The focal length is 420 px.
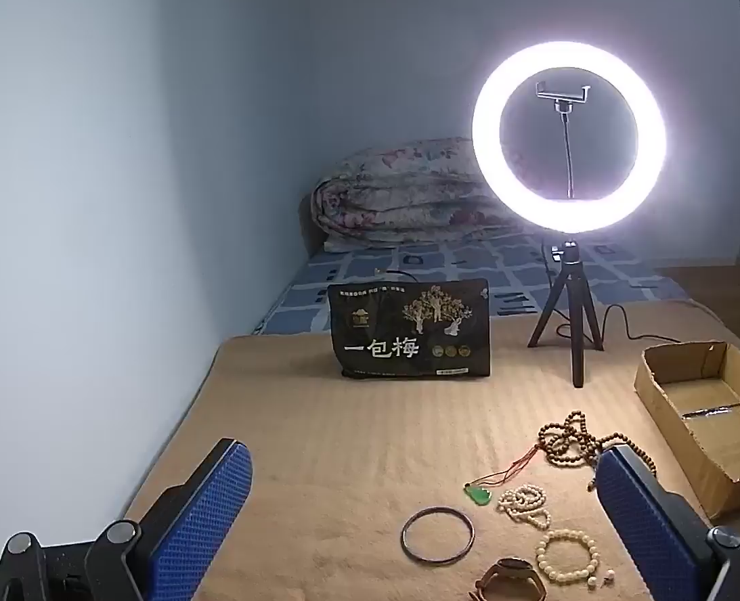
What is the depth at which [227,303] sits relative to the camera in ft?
2.640

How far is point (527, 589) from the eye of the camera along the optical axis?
27.4 centimetres

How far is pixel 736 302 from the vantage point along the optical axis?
4.200ft

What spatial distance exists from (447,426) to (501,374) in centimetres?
13.8

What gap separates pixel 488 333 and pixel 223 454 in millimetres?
514

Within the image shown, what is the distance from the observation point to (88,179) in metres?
0.424

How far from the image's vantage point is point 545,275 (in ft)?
3.190

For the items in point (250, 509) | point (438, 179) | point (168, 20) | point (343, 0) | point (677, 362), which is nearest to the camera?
point (250, 509)

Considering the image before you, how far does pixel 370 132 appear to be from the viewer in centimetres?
166.2

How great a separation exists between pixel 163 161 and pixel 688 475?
33.12 inches

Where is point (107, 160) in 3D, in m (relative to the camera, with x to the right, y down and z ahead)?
(-0.357, -0.191, 0.459)

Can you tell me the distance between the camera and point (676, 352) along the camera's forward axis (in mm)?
461

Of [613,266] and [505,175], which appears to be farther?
[613,266]

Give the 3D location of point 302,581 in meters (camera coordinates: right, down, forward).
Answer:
(-0.070, 0.258, 0.321)

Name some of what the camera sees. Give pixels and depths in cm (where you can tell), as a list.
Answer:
- tan blanket [317, 442]: 50.7 cm
- ring light [569, 137]

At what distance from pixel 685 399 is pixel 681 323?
27.6 cm

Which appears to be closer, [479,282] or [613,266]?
[479,282]

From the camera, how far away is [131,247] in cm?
51.9
